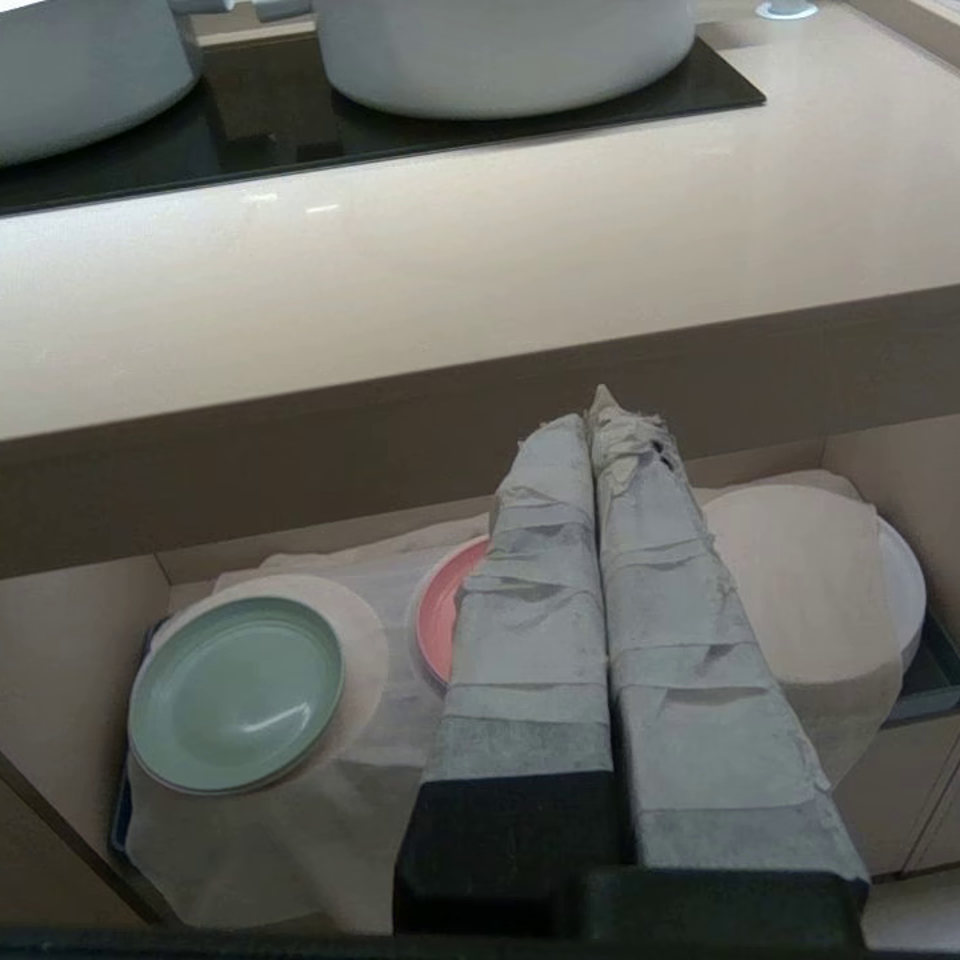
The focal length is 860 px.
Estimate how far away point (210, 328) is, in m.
0.457
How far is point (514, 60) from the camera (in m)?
0.591
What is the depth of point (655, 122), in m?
0.616
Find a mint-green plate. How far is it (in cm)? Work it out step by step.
Position in the image: (240, 678)
Opposite edges: (132, 695), (340, 695)
Span in the image = 340 - 132 = 208 px
True span ≈ 18.5 cm
Depth = focal length · true span / span in the image = 860 · 18.5 / 208 = 76.5 cm
